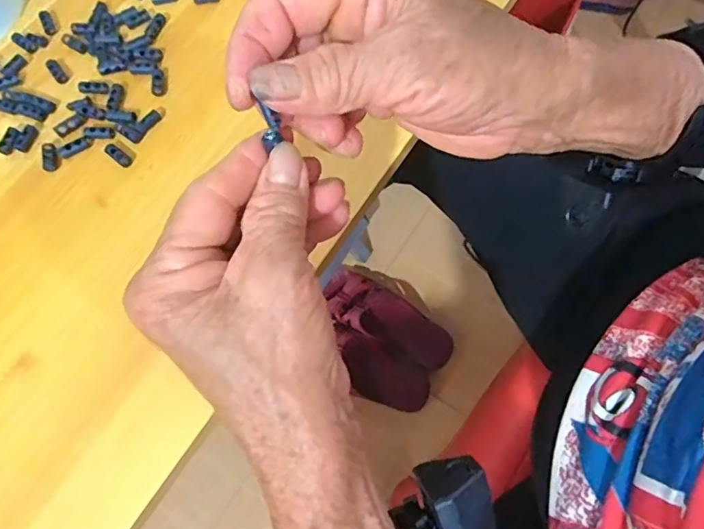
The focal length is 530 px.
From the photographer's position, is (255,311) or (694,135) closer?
(255,311)

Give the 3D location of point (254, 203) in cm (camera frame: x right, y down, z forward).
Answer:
(-3.6, -2.3, 20.0)

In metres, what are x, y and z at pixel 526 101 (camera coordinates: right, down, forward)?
(0.065, -0.060, 0.193)

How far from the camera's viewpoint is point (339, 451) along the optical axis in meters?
0.18

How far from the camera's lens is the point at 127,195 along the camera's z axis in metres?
0.34

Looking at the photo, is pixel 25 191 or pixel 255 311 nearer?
pixel 255 311

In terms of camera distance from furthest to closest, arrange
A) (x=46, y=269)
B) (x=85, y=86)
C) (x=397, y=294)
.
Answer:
(x=397, y=294) > (x=85, y=86) > (x=46, y=269)

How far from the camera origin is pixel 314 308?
7.20 inches

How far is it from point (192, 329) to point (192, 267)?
22 mm

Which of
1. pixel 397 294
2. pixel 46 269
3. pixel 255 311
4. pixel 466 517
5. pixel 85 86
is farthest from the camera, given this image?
pixel 397 294

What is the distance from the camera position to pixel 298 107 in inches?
7.67

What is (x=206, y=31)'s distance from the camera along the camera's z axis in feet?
1.26

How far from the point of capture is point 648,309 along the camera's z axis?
28.6 centimetres

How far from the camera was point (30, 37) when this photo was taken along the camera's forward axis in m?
0.39

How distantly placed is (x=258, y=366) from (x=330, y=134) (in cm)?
9.4

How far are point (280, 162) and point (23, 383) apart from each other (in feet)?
0.69

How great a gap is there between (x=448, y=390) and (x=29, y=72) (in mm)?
614

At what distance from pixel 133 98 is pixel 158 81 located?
0.02 metres

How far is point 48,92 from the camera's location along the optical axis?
1.219 feet

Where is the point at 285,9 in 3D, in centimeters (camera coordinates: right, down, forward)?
(-2.3, -9.1, 19.1)

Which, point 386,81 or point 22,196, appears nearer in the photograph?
point 386,81

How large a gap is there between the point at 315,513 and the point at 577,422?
6.74 inches

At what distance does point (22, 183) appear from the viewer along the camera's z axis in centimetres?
34.7
